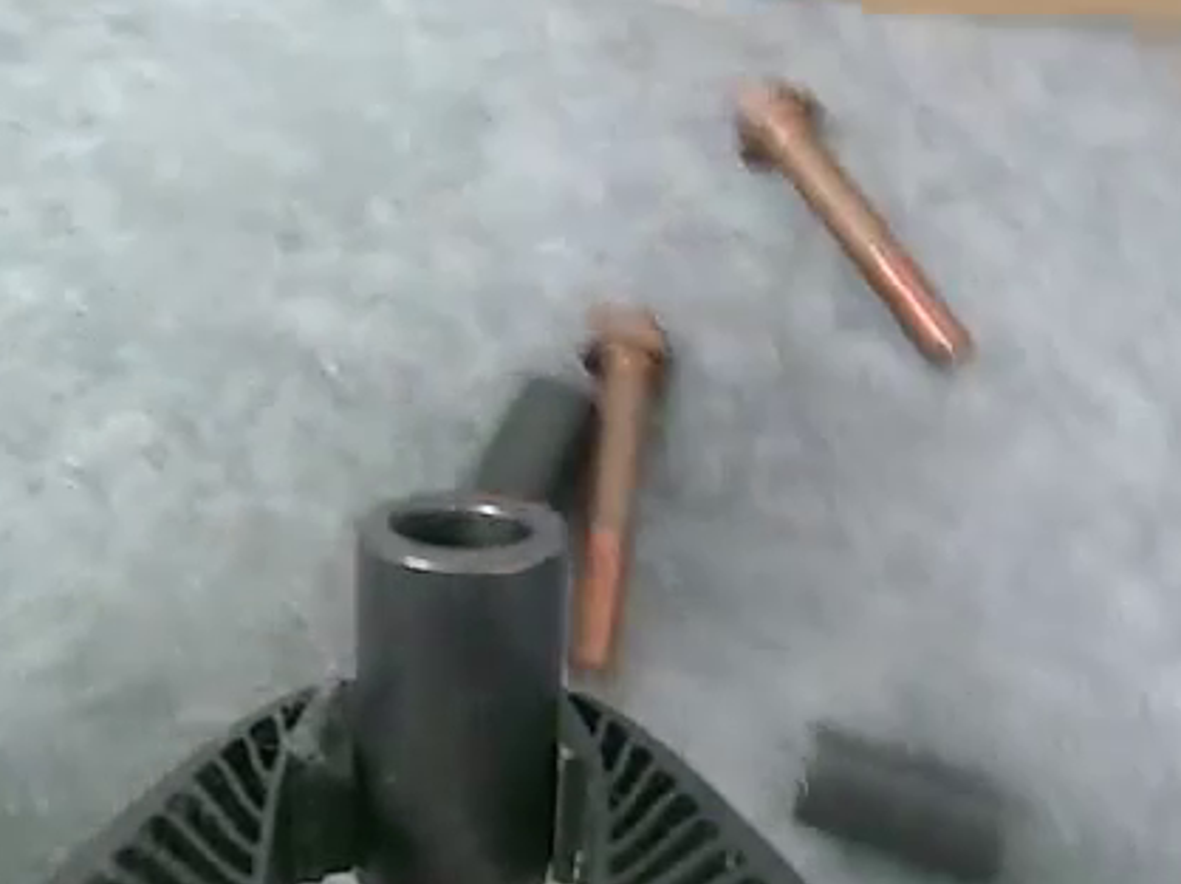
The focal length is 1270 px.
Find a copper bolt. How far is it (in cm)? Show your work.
Pixel: (778, 117)
Endpoints: (745, 90), (971, 339)
Apparent size = sqrt((971 - 745)**2 + (339 - 90)**2) = 336 px
Real size ~ 7.6 cm
Depth = focal length * real size / apparent size = 1270 * 7.6 / 336 = 28.7 cm
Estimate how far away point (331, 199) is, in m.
0.304
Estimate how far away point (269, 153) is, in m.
0.314
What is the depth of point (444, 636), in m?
0.111
